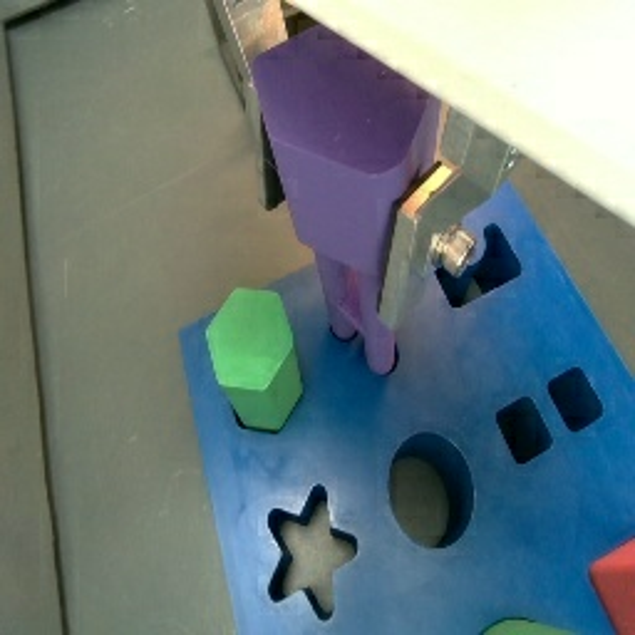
### Tell me: the green hexagonal peg at [251, 355] or the star cutout at [311, 546], which is nearer the camera?
The green hexagonal peg

### For my lab report, what is the width of the green hexagonal peg at [251, 355]?
36 mm

